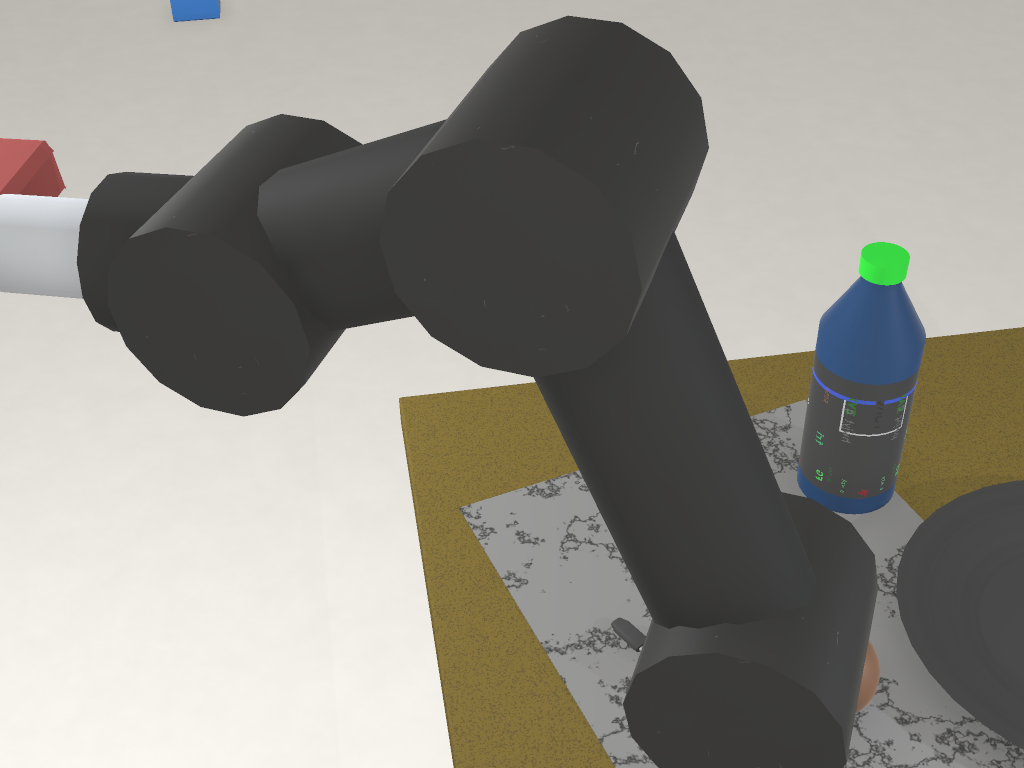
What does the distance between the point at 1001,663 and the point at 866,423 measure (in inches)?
6.76

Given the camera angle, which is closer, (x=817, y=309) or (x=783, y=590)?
(x=783, y=590)

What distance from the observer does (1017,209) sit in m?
3.04

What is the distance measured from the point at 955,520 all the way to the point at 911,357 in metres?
0.12

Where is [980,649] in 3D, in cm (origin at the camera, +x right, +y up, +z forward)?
(29.0, -16.4, 85.2)

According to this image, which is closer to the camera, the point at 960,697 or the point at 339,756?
the point at 960,697

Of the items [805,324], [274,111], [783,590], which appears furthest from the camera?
[274,111]

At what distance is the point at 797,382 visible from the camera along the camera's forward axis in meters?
1.08

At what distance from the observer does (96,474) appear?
2.40 metres

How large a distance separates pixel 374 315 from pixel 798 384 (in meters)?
0.59

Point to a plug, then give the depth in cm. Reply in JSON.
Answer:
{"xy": [629, 633], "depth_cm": 86.7}

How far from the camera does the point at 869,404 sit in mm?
897

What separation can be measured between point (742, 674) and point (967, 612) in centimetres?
38.0

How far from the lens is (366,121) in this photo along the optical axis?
342.7cm

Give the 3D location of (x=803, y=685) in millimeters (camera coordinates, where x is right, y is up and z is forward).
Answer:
(115, -119, 544)

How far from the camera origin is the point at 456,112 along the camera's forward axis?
476 mm

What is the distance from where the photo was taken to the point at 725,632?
55.7 cm

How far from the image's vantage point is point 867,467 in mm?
930
